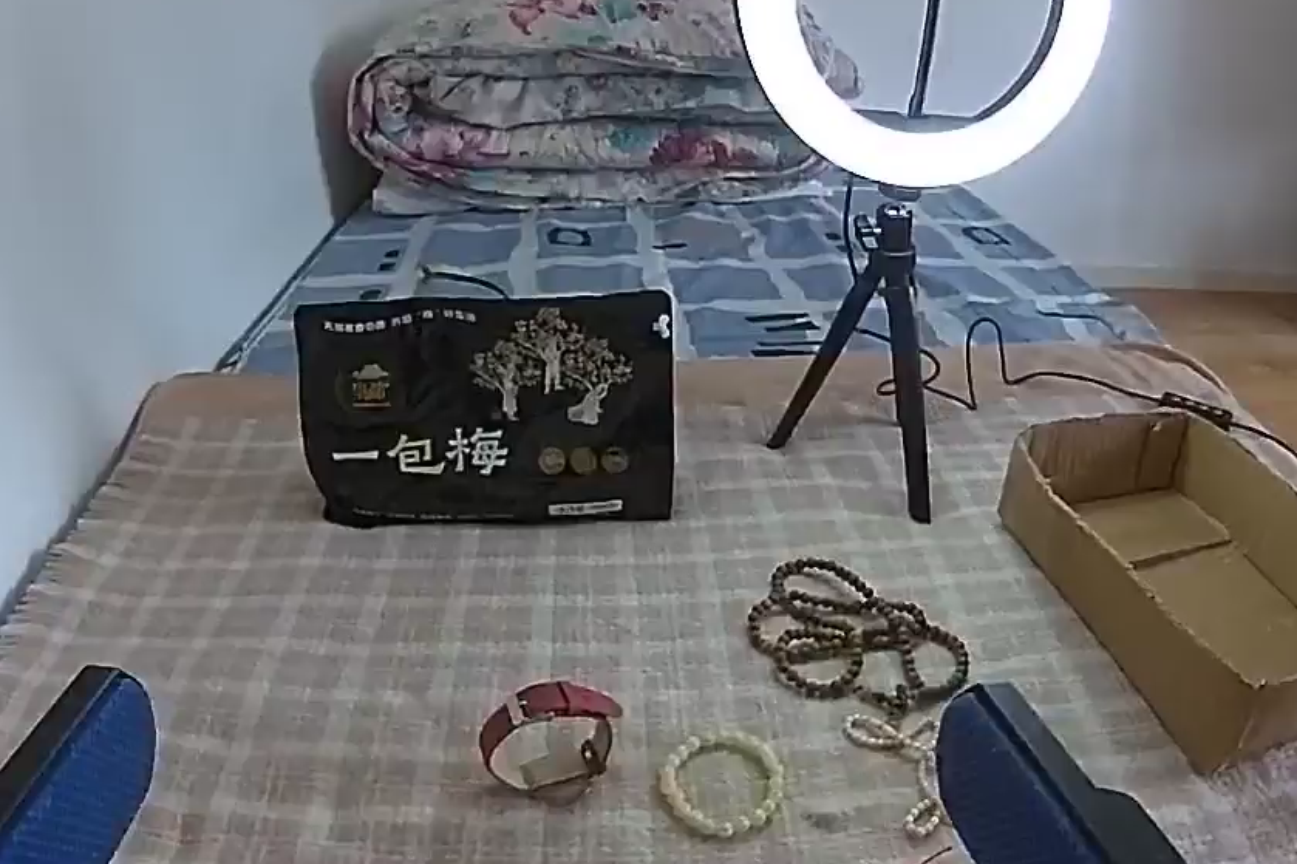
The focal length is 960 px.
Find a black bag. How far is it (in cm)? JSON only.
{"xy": [441, 408], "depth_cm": 59.6}
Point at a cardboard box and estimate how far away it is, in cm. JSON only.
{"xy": [1231, 597], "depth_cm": 46.3}
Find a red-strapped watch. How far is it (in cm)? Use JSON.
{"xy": [578, 750], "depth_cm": 42.8}
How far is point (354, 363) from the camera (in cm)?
58.9
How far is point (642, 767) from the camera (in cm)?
42.3
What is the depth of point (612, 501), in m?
0.60
